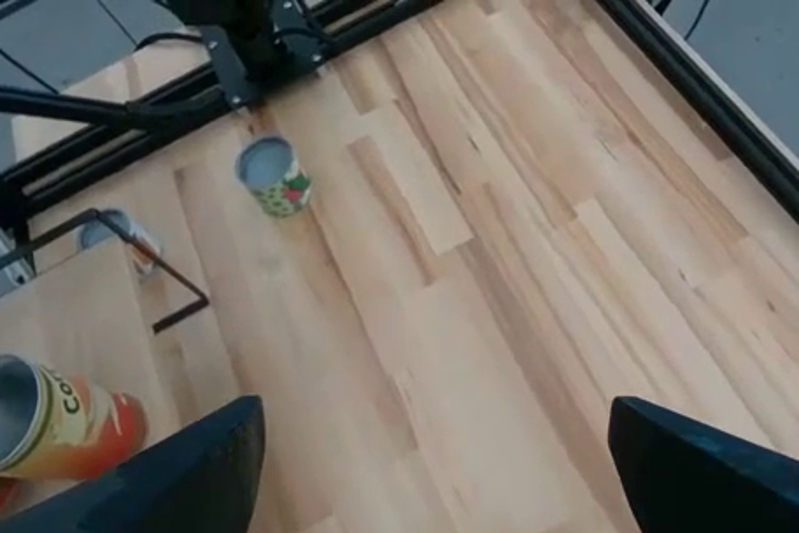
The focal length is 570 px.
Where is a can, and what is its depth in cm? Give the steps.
Location: (35, 426)
Edges: (37, 478), (48, 368)
Size in pixels = sqrt((48 - 37)^2 + (478 - 368)^2) = 111 px
True size: about 6.4 cm
Depth = focal length * true size / size in pixels = 570 * 6.4 / 111 = 32.9 cm
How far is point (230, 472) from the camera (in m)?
0.088
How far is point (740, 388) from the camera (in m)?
0.468
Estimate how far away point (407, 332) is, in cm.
54.7
